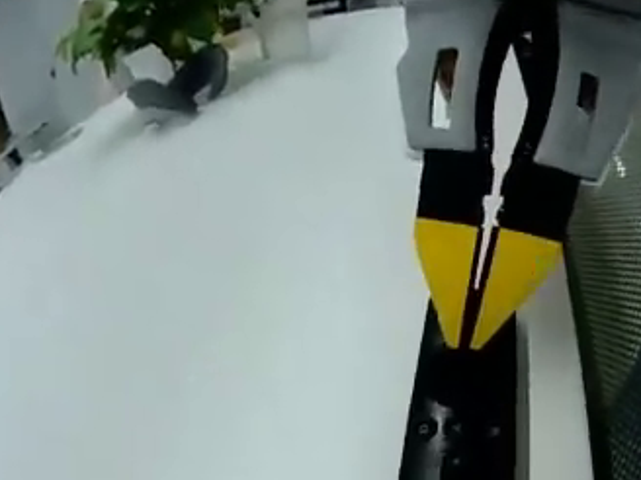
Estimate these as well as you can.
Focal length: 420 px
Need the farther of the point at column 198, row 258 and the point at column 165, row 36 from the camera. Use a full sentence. In terms of distance to the camera, between the point at column 198, row 258 and the point at column 165, row 36 the larger belongs to the point at column 165, row 36.
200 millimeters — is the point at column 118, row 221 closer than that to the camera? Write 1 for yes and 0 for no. 0
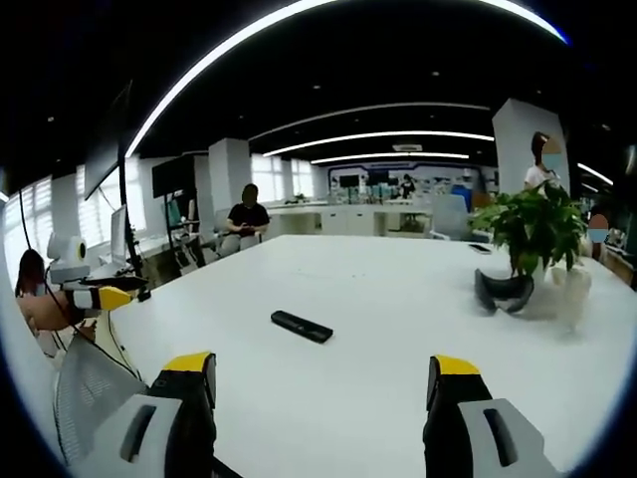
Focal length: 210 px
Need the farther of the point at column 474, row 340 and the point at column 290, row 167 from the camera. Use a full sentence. In terms of distance to the camera, between the point at column 474, row 340 and the point at column 290, row 167 the larger belongs to the point at column 290, row 167.
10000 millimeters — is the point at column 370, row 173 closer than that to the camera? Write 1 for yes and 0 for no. 1
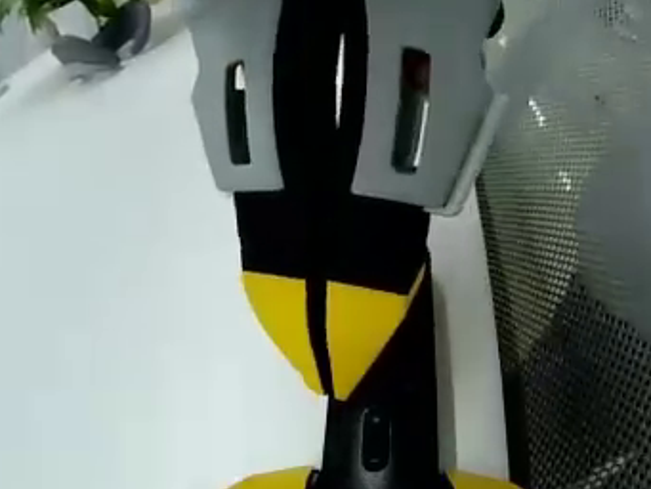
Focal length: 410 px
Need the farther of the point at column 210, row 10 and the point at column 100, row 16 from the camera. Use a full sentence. In terms of distance to the camera, between the point at column 210, row 10 and the point at column 100, row 16 the larger belongs to the point at column 100, row 16.
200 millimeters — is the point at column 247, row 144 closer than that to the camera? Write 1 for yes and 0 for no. 1
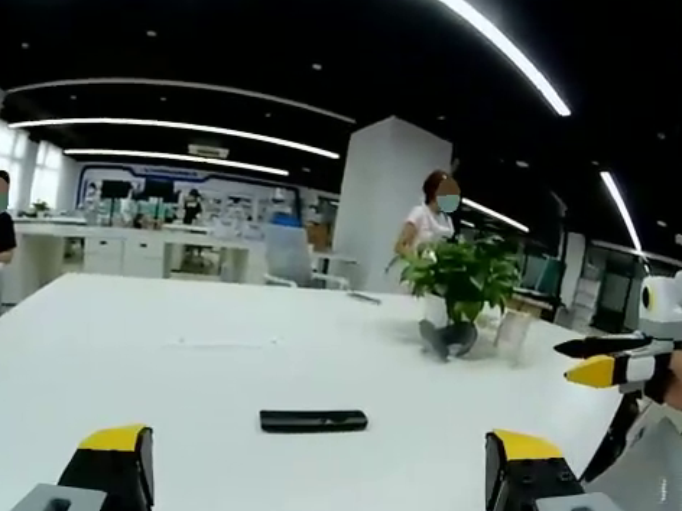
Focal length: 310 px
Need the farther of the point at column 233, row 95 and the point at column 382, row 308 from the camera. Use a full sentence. In terms of distance to the camera, between the point at column 233, row 95 and the point at column 382, row 308 the larger belongs to the point at column 233, row 95.
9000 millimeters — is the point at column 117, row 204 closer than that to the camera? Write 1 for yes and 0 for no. 1
